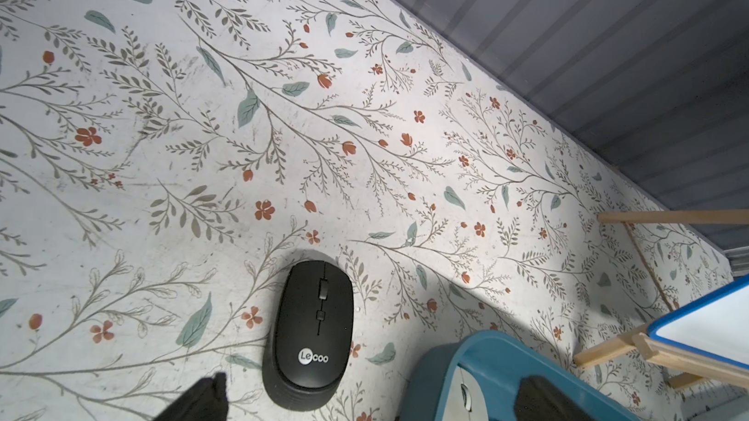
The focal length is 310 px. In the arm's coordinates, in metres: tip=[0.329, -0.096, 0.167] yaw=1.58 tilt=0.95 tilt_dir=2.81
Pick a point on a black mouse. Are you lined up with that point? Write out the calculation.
Black mouse: pixel (310, 334)
Spot straight below the gripper: (286, 374)
Gap right in the image ≈ 0.014 m
Gap up in the image ≈ 0.023 m
Image right, in the arm's axes = (cos(yaw), sin(yaw)) = (cos(1.58), sin(1.58)) = (-0.009, 1.000)
Image up, in the arm's axes = (-sin(yaw), cos(yaw)) = (-1.000, -0.009)
Move = gap right × image right + gap up × image up = 0.014 × (-0.009, 1.000) + 0.023 × (-1.000, -0.009) = (-0.023, 0.014) m
Target = tip + move = (0.329, -0.096) + (-0.023, 0.014) = (0.306, -0.082) m
Distance to move = √((-0.023)² + 0.014²) = 0.027 m
Lined up (within 0.02 m)? 0.027 ≥ 0.02, so no
